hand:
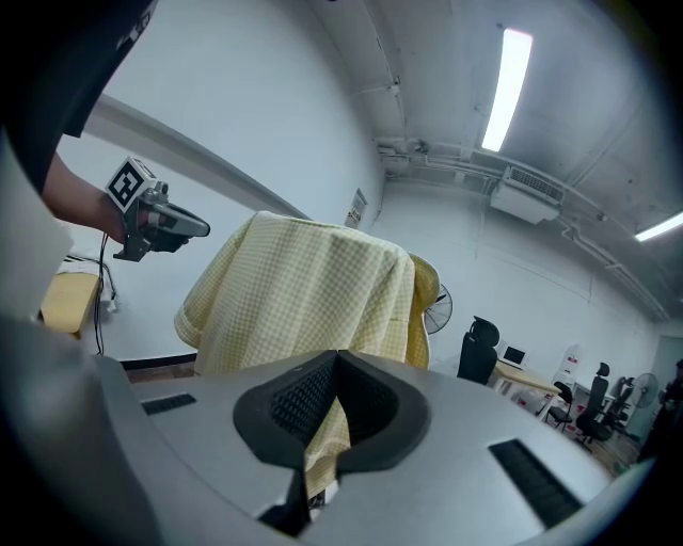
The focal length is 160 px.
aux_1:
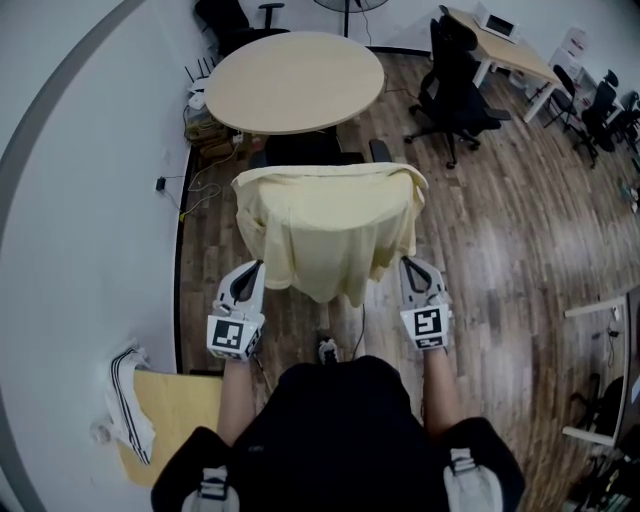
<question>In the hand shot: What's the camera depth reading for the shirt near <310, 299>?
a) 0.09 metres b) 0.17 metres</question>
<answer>b</answer>
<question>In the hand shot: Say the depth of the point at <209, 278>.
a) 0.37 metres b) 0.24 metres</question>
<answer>b</answer>
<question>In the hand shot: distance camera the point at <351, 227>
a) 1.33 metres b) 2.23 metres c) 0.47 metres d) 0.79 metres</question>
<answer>b</answer>
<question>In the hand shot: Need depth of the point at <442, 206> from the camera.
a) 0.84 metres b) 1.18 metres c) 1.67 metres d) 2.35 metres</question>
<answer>d</answer>
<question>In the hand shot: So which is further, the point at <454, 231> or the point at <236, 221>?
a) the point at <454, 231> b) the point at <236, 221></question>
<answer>a</answer>
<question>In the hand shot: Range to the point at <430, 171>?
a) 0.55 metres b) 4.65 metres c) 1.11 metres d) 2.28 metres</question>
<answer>d</answer>
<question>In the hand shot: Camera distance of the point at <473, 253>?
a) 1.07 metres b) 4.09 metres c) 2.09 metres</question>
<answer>c</answer>
